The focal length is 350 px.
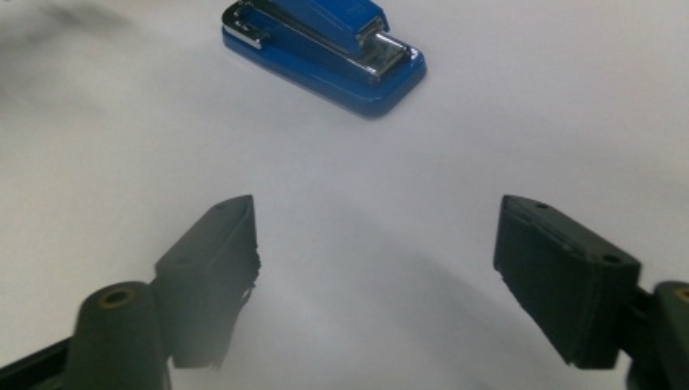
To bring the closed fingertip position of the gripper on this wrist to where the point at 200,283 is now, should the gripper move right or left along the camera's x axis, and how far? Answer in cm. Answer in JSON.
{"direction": "left", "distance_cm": 3.5}

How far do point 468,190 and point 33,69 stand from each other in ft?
1.00

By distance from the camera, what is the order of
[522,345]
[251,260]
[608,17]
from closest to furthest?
1. [251,260]
2. [522,345]
3. [608,17]

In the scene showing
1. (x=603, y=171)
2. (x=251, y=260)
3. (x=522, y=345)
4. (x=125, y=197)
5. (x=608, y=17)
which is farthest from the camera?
(x=608, y=17)

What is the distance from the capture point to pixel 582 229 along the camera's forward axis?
0.245ft

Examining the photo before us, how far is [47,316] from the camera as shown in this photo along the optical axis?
0.488 ft

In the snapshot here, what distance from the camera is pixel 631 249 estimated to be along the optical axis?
131 mm

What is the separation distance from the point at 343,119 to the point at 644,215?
0.14m

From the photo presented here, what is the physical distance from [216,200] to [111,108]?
10.9 cm

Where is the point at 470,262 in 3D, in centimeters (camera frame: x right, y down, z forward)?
(4.9, 2.6, 13.7)

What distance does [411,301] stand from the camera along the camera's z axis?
13.2cm

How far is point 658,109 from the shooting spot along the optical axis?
0.532ft

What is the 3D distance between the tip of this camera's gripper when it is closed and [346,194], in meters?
0.05

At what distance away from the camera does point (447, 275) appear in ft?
0.45

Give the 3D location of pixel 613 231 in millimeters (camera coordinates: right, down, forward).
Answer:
(104, 14, 136)

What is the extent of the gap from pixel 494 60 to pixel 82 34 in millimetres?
295

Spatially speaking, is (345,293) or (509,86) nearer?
(345,293)

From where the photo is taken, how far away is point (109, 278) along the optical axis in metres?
0.15

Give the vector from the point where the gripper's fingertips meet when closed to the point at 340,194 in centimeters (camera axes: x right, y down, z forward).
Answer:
(-1.0, -0.7, 4.8)

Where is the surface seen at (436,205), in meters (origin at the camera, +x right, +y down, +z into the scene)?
(0.040, 0.005, 0.152)

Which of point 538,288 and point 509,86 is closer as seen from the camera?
point 538,288

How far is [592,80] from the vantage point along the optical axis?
0.18 meters

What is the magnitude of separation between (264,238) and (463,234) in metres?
0.08

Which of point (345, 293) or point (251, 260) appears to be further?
point (345, 293)

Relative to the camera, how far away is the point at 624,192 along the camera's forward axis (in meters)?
0.14

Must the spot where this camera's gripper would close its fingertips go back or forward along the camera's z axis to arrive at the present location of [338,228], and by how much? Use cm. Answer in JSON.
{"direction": "forward", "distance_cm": 4.0}

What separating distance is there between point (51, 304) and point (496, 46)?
25.4 centimetres
